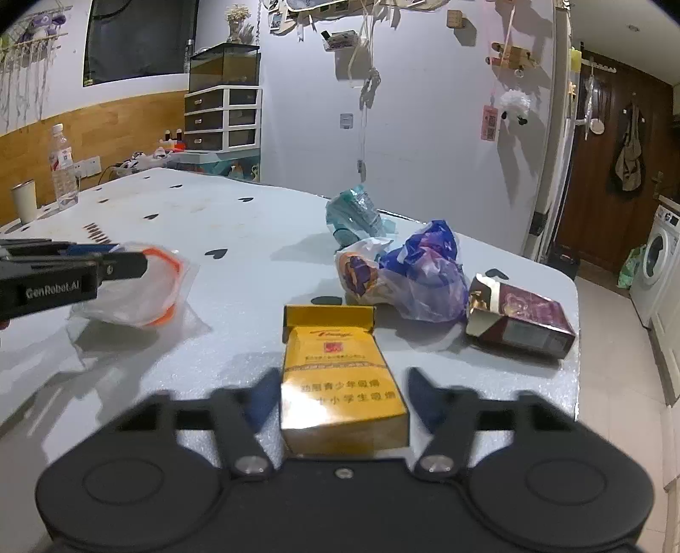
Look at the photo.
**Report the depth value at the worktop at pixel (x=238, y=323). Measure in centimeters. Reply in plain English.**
I'd estimate 23.5 cm.

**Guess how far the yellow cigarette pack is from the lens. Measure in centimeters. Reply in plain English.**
12.6 cm.

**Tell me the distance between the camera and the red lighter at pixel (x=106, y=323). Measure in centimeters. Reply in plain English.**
I can't find the red lighter in this picture.

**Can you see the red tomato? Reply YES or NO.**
NO

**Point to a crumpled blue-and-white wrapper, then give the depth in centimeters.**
(x=408, y=277), 22.3 cm

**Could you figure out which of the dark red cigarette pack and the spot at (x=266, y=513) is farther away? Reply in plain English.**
the dark red cigarette pack

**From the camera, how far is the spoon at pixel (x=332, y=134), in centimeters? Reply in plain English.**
I can't find the spoon in this picture.

